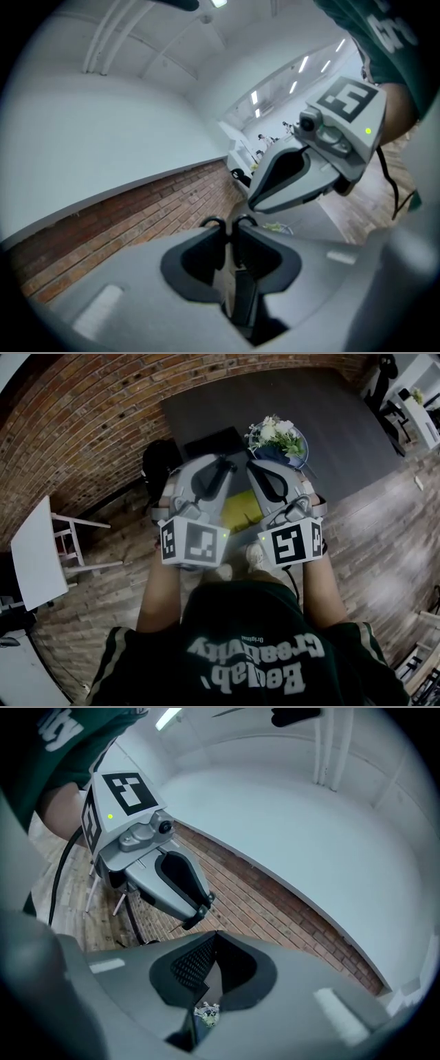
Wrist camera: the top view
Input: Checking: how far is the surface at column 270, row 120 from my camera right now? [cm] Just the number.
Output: 501
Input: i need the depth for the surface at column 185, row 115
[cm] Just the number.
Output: 144
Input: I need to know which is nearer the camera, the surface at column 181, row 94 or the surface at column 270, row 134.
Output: surface at column 181, row 94
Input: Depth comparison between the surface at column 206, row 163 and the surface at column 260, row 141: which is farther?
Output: surface at column 260, row 141
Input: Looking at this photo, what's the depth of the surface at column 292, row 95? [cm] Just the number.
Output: 424
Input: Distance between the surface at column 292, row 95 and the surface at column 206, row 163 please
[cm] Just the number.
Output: 640
